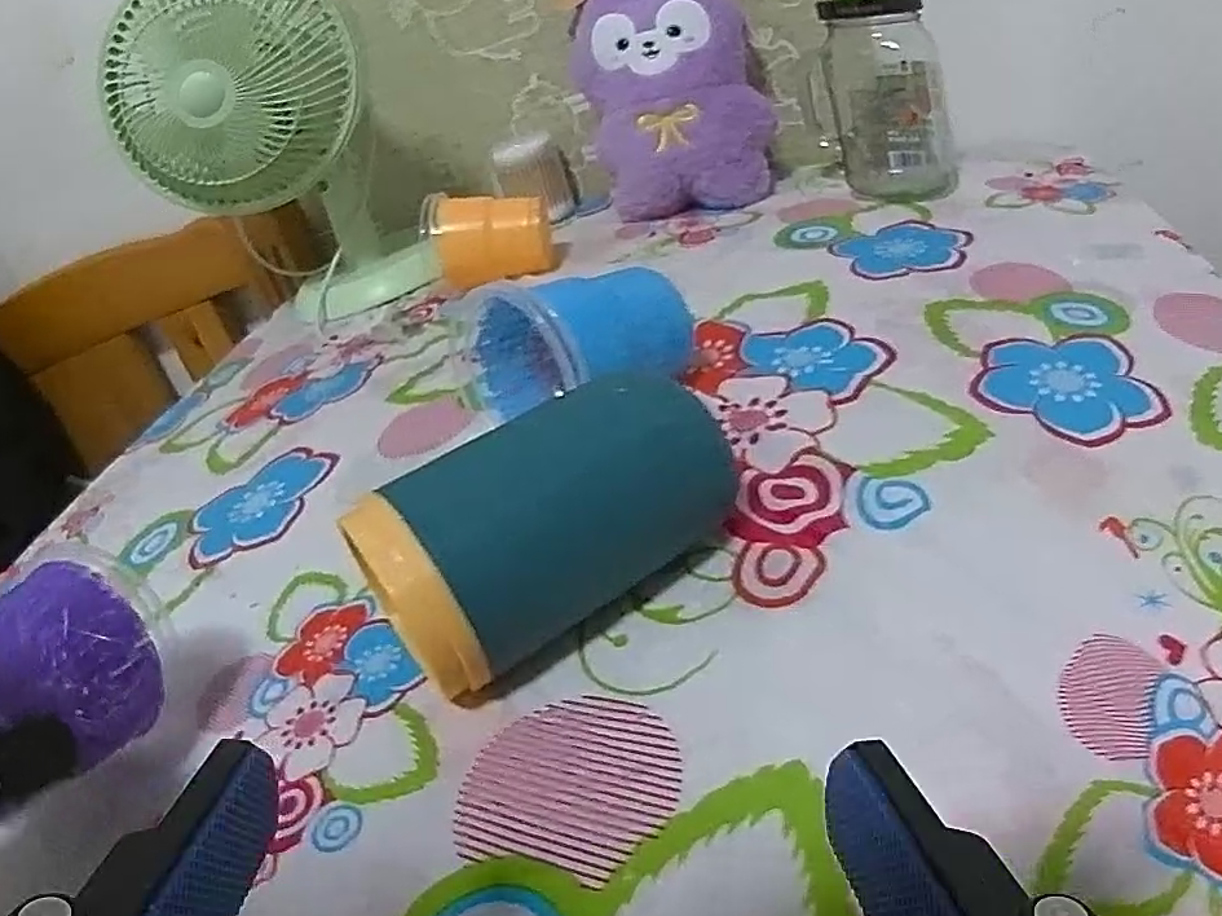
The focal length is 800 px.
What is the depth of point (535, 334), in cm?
32.9
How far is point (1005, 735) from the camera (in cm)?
15.9
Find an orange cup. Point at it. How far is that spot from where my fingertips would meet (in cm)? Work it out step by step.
Where the fingertips would meet: at (556, 756), depth ≈ 12.9 cm
Orange cup: at (488, 238), depth ≈ 50.2 cm
Ahead = object depth − fingertip depth = 50.2 − 12.9 = 37.3 cm
Right of the fingertips ≈ -4.2 cm
Down from the fingertips ≈ -23.4 cm
Straight-line distance = √(ahead² + right² + down²) = √(37.3² + (-4.2)² + (-23.4)²) = 44.2 cm
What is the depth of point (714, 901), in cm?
15.4
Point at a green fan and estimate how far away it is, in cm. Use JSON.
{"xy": [229, 52], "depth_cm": 44.6}
